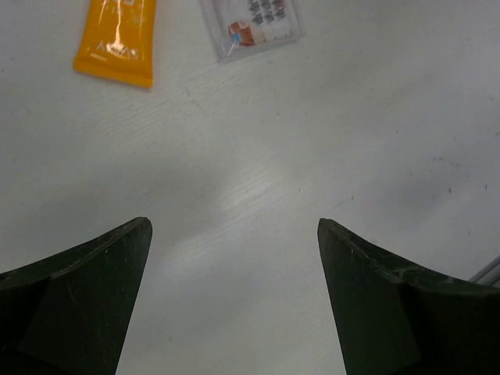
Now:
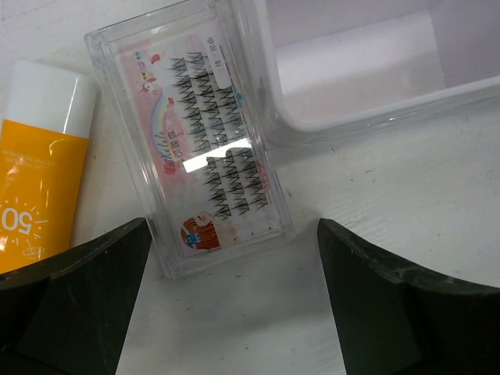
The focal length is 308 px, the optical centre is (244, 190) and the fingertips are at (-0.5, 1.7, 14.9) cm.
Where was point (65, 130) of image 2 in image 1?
out of view
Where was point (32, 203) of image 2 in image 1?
out of view
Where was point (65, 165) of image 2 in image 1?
out of view
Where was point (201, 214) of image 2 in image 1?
[242, 20]
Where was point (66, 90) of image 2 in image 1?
out of view
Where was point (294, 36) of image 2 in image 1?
out of view
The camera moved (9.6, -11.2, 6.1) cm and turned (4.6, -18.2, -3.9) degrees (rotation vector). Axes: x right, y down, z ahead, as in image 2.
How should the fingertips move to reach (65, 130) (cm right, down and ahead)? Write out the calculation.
In image 1: out of view, so can't triangulate
Depth: about 13.1 cm
Right of the camera = (x - centre x) * depth / focal length = (65 - 244) * 13.1 / 308 = -7.6 cm
Down from the camera = (y - centre y) * depth / focal length = (130 - 190) * 13.1 / 308 = -2.6 cm
Offset = (right, down, depth) - fingertips = (-7.6, -2.6, 13.1) - (-0.5, 1.7, 14.9) = (-7.1, -4.3, -1.8) cm
Is that point where the fingertips would close? no
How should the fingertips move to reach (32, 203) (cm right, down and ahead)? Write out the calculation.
In image 1: out of view, so can't triangulate
Depth: about 13.3 cm
Right of the camera: about -9.3 cm
Down from the camera: about 0.6 cm
Offset = (right, down, depth) - fingertips = (-9.3, 0.6, 13.3) - (-0.5, 1.7, 14.9) = (-8.8, -1.1, -1.6) cm
Is that point where the fingertips would close? no
